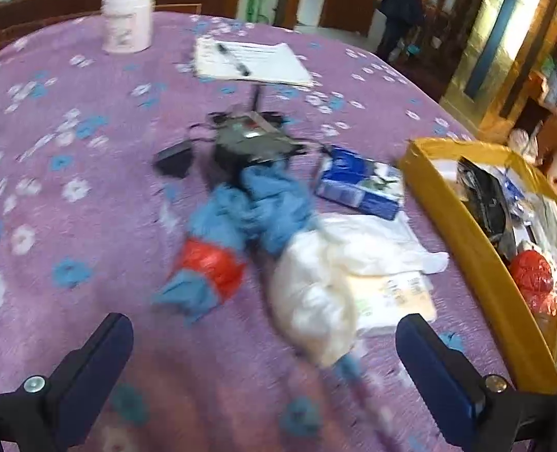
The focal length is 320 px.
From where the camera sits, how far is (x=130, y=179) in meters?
0.234

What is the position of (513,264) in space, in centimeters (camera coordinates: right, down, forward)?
(20.2, 3.3, 21.5)

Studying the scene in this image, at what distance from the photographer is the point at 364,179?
0.837 ft

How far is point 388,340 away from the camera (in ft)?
0.607

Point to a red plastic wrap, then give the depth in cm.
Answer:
(212, 266), 16.2 cm

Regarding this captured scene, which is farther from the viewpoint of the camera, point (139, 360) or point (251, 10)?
point (251, 10)

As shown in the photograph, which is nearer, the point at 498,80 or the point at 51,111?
the point at 51,111

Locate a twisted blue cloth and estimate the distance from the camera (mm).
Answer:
(261, 206), 178 mm

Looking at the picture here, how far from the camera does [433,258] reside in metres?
0.228

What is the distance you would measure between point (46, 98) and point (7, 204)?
0.207 m

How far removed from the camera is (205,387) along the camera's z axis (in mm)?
143

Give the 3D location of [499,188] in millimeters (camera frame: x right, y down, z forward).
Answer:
(229, -38, 268)

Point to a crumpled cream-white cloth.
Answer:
(310, 294)

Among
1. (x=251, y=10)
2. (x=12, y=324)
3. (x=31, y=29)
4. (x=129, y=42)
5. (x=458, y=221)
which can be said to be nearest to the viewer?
(x=12, y=324)

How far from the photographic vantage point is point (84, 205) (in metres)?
0.206

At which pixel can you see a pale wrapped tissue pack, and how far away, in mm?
[394, 296], 182 mm

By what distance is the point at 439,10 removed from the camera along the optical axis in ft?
8.343

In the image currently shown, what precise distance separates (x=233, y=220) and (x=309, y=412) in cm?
11.5

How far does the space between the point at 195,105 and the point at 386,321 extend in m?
0.295

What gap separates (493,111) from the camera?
68.10 inches

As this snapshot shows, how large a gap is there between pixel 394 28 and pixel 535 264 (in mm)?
3265

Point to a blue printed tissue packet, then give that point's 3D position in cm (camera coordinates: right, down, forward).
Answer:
(360,182), at (6.7, -3.5, 25.1)

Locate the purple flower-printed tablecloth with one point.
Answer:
(9, 196)
